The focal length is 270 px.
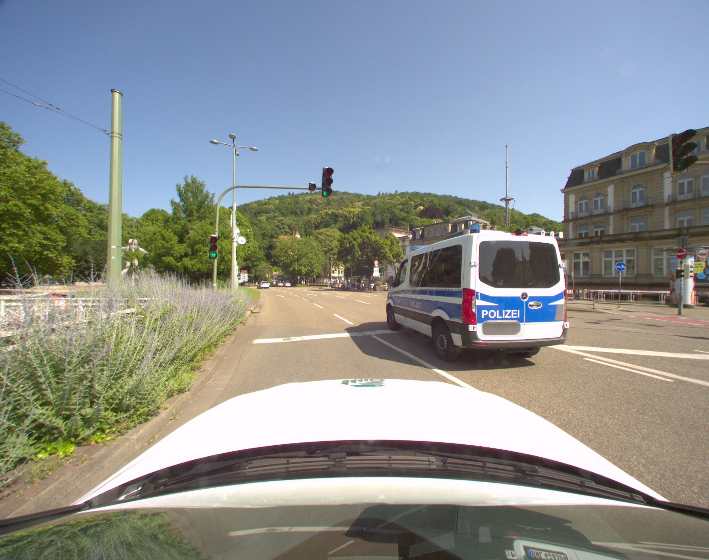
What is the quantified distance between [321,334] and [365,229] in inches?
1380

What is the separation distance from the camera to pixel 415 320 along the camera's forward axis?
625 centimetres

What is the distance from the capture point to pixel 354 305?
650 inches

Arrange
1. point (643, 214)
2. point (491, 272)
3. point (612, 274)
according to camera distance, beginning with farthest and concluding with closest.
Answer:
point (643, 214) → point (612, 274) → point (491, 272)

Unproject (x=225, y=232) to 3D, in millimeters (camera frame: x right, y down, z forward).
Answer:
(-20618, -7020, 40944)

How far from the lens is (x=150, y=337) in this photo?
2998 millimetres

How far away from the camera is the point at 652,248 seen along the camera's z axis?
2741 centimetres

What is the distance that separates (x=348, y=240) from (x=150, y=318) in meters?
37.3

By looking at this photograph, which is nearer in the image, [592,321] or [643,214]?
[592,321]

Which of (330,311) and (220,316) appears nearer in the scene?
(220,316)

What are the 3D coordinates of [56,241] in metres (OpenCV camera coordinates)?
(-41.89, -5.09, 36.63)

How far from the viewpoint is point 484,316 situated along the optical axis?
4.13m

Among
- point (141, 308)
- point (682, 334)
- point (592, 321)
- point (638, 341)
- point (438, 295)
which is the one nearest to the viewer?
point (141, 308)

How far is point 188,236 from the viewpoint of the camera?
36.5 m

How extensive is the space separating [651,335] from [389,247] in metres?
34.2

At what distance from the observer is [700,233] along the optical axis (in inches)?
981

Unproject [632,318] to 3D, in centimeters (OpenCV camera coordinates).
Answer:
(1349, 195, 1313)

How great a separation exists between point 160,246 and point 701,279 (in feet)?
172

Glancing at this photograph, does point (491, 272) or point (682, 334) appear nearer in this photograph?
point (491, 272)

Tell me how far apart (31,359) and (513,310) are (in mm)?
5789

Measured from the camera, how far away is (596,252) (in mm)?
30521

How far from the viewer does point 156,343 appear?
124 inches

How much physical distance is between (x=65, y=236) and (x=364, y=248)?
51.8 metres
